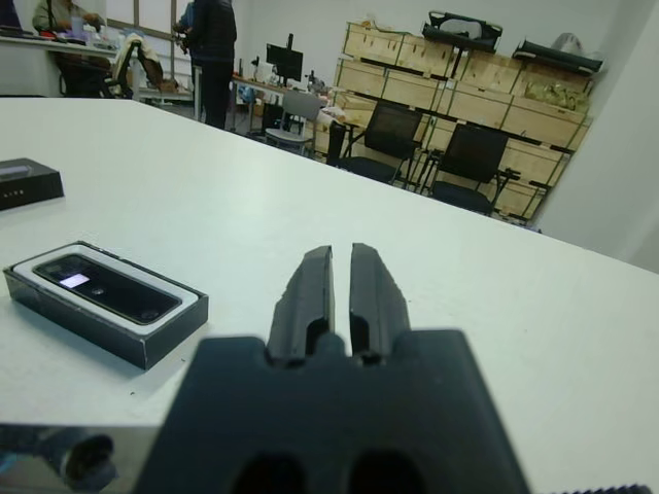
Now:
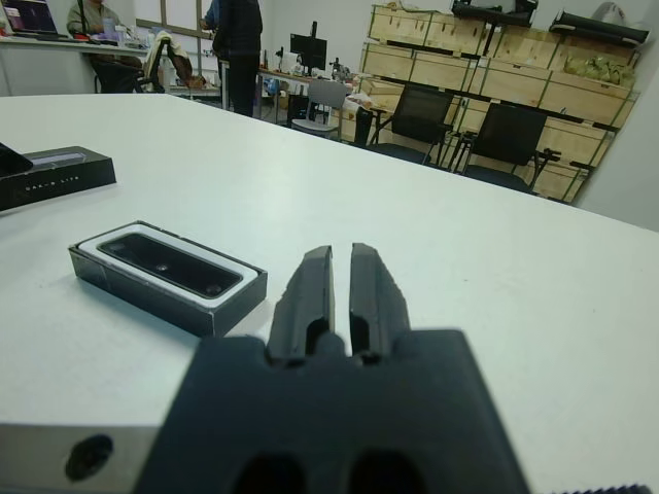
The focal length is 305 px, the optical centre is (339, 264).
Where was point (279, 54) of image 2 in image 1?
[255, 63]
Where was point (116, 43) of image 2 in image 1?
[84, 43]
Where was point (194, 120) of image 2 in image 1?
[156, 130]
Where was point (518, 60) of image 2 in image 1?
[483, 83]
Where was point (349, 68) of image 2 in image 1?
[324, 81]
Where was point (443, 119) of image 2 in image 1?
[413, 136]
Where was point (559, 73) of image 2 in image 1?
[520, 98]
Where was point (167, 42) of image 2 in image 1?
[138, 45]
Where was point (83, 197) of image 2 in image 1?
[28, 211]
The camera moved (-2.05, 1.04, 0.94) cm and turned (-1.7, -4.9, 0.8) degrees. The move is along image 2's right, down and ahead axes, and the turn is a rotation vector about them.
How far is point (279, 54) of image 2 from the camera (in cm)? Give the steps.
Match in image 1: (255, 63)
Lens distortion: small
Without the rotation = (255, 63) rotated by (1.7, 4.9, -0.8) degrees = (278, 55)
Shift in x = 278 − 279 = -1 px, too small to triangulate
Depth by eye ≈ 421.9 cm
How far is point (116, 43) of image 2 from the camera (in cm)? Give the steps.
Match in image 1: (84, 43)
Lens distortion: too large to triangulate
Depth by eye ≈ 273.2 cm
